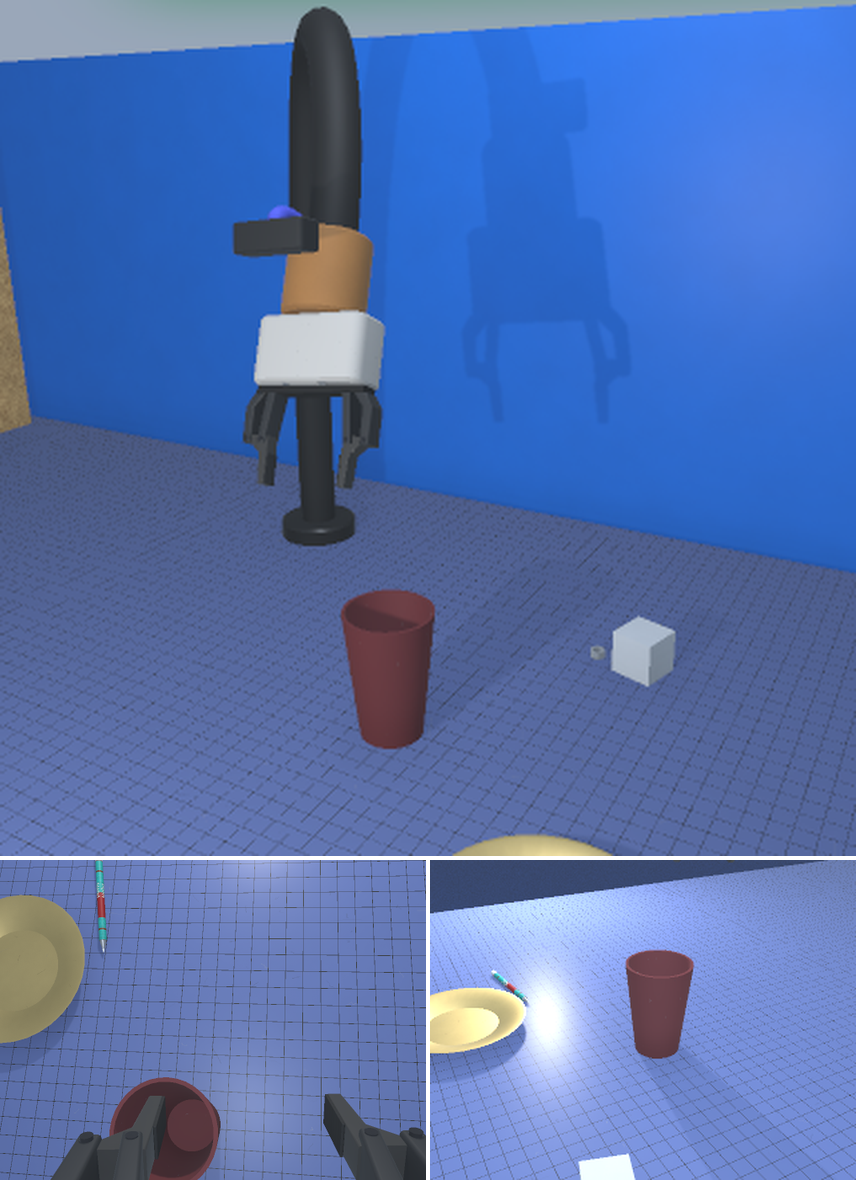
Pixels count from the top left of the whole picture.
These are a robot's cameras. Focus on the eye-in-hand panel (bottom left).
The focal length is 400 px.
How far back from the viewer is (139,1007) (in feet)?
1.35

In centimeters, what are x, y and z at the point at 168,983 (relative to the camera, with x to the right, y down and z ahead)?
(-4.5, -3.7, 41.3)

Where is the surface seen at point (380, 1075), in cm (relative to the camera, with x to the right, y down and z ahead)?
(15.3, 5.1, 36.8)

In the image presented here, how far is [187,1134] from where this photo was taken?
0.38 m

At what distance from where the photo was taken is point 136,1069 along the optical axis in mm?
400

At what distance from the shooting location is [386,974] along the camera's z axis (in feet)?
1.26

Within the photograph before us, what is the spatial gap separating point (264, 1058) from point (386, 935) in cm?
17.1

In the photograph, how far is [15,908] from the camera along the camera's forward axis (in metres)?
0.44

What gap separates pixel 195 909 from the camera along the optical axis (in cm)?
42.6

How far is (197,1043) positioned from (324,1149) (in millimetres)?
151

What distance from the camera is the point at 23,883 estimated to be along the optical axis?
0.46 metres

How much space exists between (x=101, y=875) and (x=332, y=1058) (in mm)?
311

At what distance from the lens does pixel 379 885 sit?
404 millimetres
